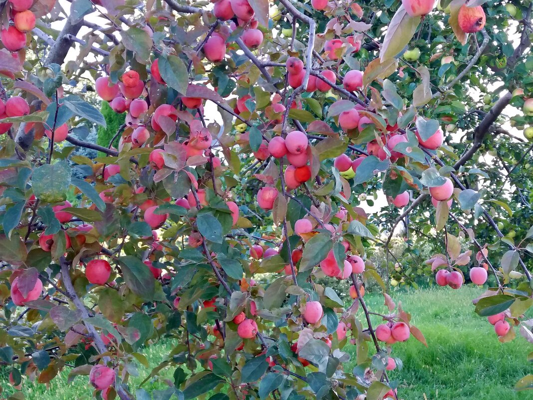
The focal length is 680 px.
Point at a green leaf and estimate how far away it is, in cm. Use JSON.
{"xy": [398, 33], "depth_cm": 89.7}
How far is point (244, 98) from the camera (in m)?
1.321
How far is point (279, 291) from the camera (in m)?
1.152
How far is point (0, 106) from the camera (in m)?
1.131
